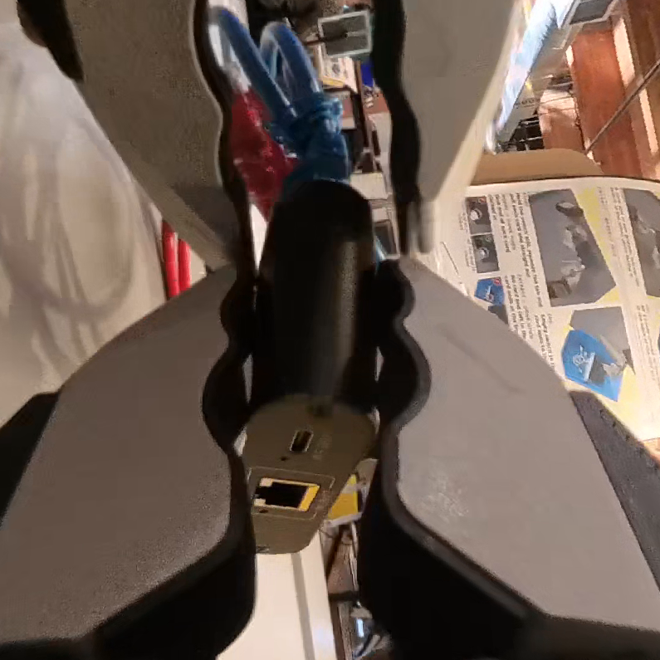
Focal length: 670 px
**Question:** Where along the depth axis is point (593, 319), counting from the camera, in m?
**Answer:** 0.696 m

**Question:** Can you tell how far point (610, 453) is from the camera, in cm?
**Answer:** 8.4 cm

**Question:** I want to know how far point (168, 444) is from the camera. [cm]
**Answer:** 8.5 cm

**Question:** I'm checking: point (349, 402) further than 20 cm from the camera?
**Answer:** Nope

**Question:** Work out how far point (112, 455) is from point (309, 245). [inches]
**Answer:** 2.2 in

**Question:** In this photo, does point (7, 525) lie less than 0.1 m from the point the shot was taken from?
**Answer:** Yep

